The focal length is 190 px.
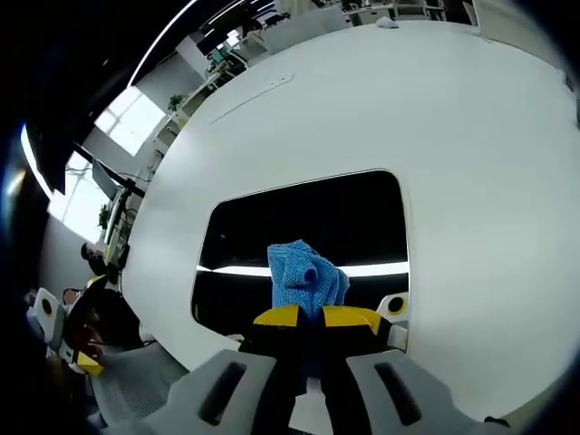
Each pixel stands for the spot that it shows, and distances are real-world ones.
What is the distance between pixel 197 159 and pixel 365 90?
0.373m

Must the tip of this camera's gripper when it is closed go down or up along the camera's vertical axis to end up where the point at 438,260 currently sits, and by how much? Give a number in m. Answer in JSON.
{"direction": "up", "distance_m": 0.028}

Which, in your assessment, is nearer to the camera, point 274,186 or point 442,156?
point 442,156

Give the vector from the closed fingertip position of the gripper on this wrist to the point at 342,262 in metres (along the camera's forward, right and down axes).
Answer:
(0.004, 0.018, -0.026)

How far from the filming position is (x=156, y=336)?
0.686ft

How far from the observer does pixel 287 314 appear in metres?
0.089

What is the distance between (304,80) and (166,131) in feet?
16.747

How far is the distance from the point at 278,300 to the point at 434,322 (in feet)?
0.337

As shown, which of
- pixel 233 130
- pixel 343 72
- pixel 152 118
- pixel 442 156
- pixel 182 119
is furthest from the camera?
pixel 152 118

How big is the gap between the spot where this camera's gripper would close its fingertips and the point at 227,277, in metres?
0.097

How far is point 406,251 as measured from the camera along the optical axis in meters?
0.114

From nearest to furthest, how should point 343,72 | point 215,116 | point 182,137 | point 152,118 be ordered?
point 343,72 < point 215,116 < point 182,137 < point 152,118

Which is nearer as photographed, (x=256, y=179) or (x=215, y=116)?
(x=256, y=179)

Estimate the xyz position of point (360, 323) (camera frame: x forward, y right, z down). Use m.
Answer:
(0.078, 0.028, 0.049)

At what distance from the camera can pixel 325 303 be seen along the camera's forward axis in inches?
4.08

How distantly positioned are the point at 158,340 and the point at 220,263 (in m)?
0.217

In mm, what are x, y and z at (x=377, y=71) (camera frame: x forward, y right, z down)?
(231, 130, -254)

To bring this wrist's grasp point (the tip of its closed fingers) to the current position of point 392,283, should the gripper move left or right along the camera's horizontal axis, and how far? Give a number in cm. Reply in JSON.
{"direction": "right", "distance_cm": 4.8}

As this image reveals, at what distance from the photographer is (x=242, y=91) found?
0.503m

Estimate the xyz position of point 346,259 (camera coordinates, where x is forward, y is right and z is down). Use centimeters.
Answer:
(13.1, 3.2, 2.8)

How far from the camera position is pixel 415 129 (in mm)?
154

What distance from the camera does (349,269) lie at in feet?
0.417

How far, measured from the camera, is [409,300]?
0.100 metres

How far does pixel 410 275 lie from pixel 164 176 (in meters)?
0.698

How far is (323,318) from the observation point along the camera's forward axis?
0.089 metres

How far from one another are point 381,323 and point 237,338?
12.4cm

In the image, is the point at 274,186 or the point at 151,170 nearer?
the point at 274,186
